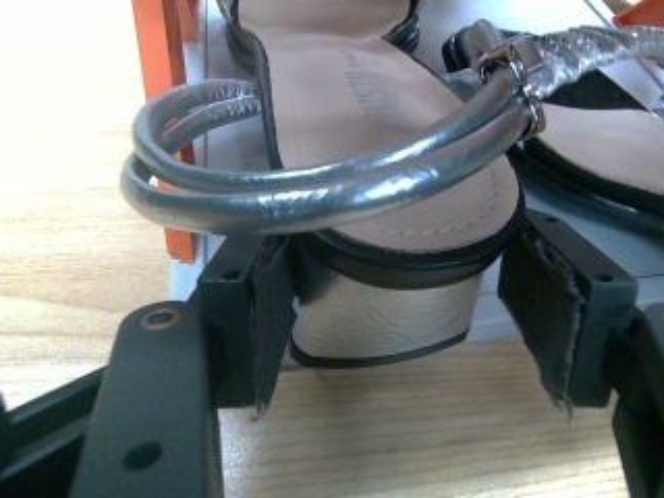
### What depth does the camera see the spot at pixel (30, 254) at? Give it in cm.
14.3 centimeters

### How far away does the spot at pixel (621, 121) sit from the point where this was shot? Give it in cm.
16.8 centimeters

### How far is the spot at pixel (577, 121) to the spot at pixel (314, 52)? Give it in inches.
4.3 inches

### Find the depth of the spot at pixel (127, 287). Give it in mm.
139 millimeters

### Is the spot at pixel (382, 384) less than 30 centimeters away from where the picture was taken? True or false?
true

